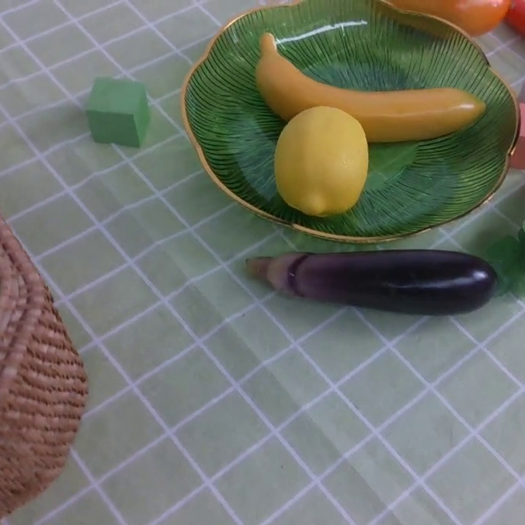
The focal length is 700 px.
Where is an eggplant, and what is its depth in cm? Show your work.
Position in the image: (384, 279)
Endpoints: (266, 282), (497, 282)
Span in pixels = 497 - 266 = 231 px
Physical span ~ 15.1 cm
Distance = focal length * physical span / span in pixels = 700 * 15.1 / 231 = 45.8 cm
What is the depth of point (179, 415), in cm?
42.4
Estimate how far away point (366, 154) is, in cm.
48.0
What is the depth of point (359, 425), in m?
0.438
